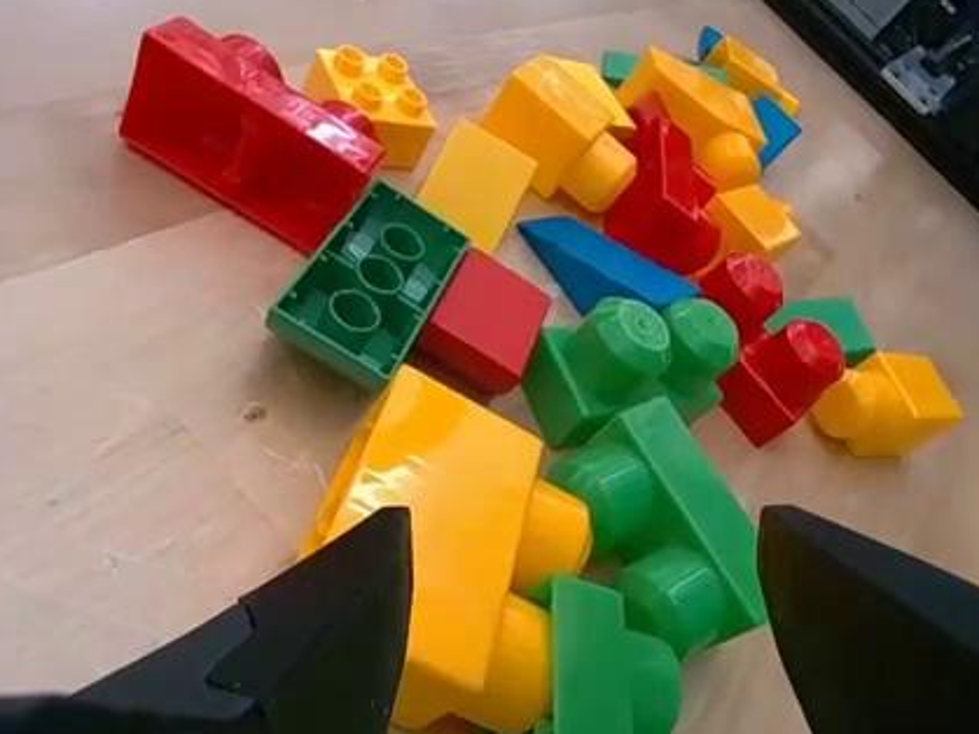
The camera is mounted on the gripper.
required lateral move for the yellow block @ x=445, y=538: left
gripper advance to level with the yellow block @ x=445, y=538: 3.7 centimeters
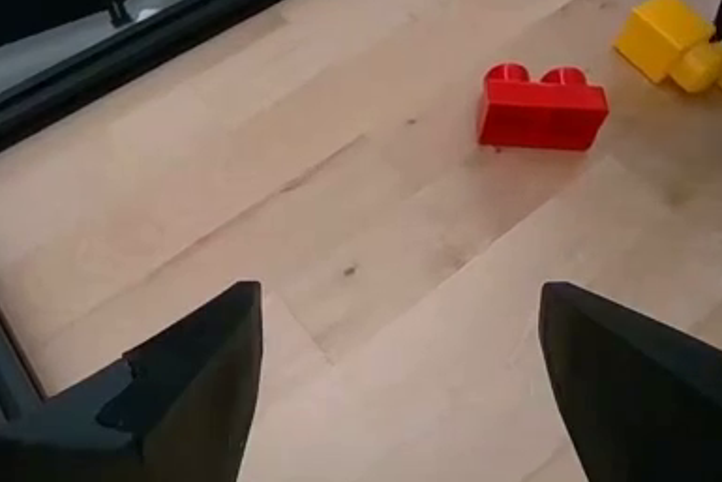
required lateral move for the red block @ x=542, y=104: right
gripper advance to level with the red block @ x=542, y=104: 22.5 centimeters
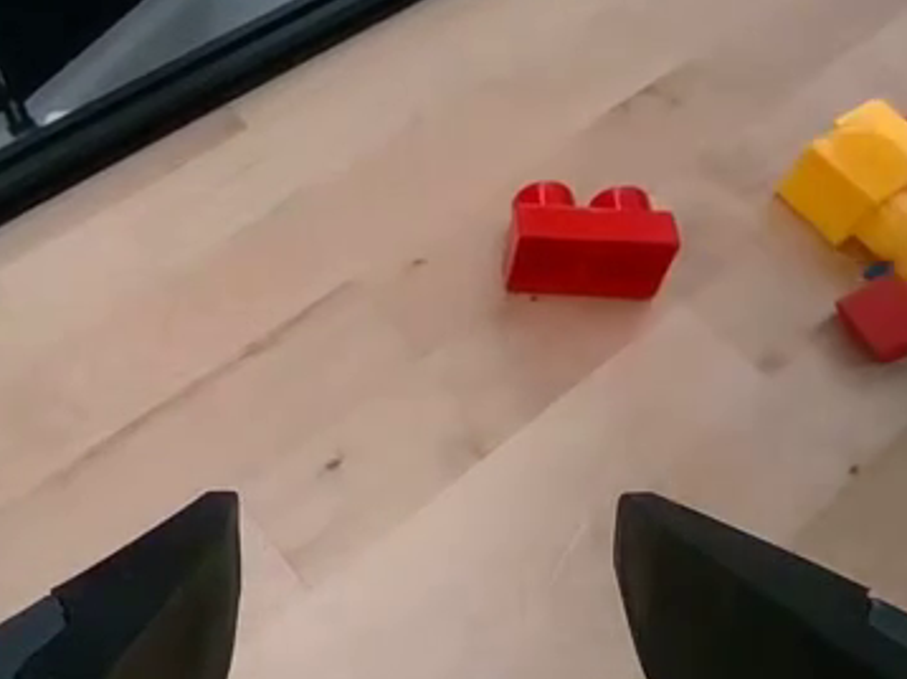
required lateral move for the red two-stud block @ x=589, y=239: right
gripper advance to level with the red two-stud block @ x=589, y=239: 22.7 centimeters
